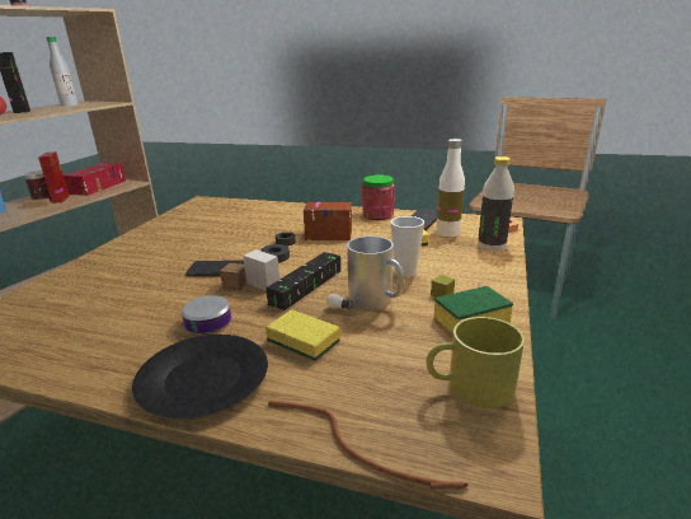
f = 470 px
Query: What distance separates the mug at (372, 272) from the camera?
Result: 841 mm
Query: Which sits further from the lens, pixel (255, 514) or the sponge at (471, 307)?
Result: Pixel (255, 514)
Query: What depth would a depth sensor at the camera report for pixel (484, 295)?
Result: 829 mm
